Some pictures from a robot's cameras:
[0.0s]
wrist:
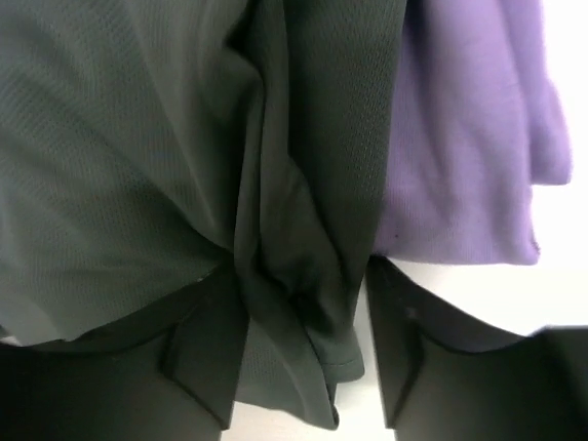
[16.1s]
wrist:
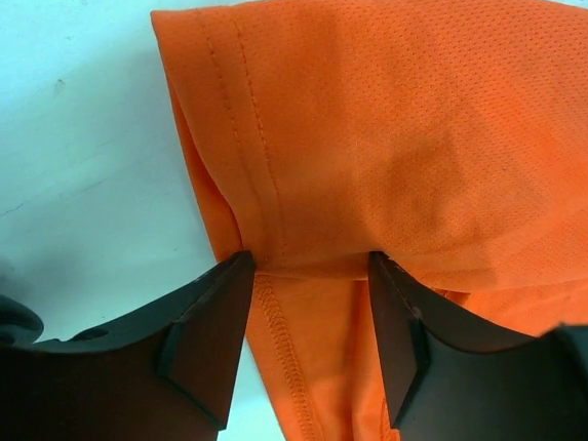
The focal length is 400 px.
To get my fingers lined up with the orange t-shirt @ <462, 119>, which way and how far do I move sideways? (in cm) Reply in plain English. Roughly 4.8 cm to the right.
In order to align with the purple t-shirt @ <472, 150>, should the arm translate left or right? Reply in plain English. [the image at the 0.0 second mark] My answer: right.
